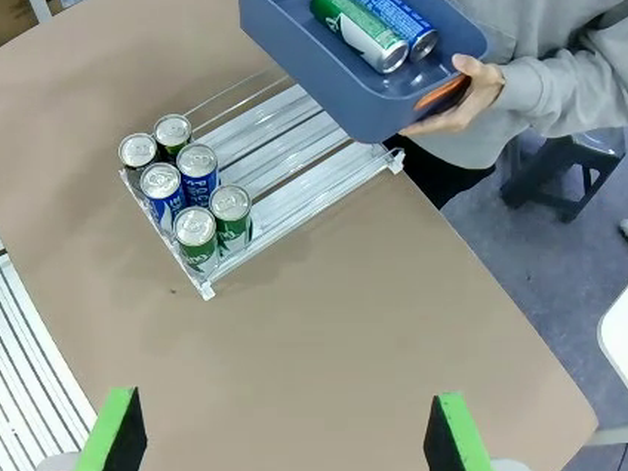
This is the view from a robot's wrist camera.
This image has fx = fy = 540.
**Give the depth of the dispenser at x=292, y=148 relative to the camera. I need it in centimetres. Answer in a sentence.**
The distance between the lens and the dispenser at x=292, y=148 is 84.7 cm.

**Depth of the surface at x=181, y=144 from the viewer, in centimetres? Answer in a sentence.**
The camera sees the surface at x=181, y=144 at a depth of 70.0 cm.

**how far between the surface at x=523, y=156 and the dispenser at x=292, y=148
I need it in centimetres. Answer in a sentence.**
The actual distance between the surface at x=523, y=156 and the dispenser at x=292, y=148 is close to 136.3 cm.

